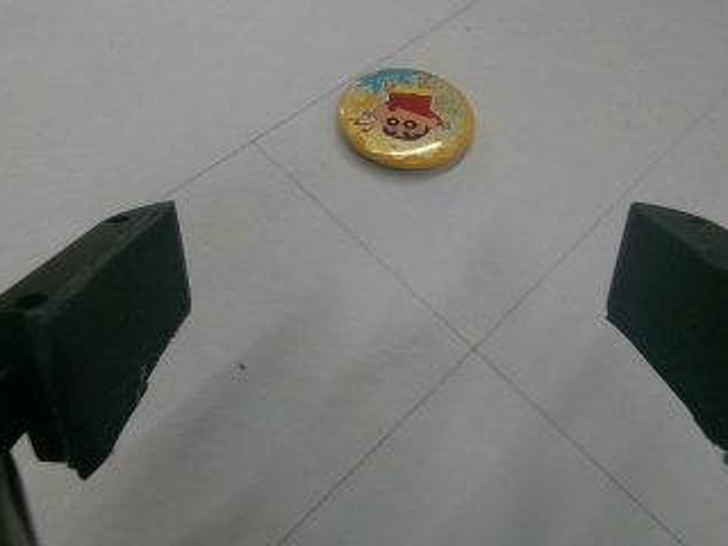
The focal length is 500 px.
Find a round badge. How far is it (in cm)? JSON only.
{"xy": [403, 110], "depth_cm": 15.6}
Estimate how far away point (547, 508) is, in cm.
11.2
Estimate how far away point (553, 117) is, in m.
0.168
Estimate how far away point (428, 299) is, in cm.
13.5
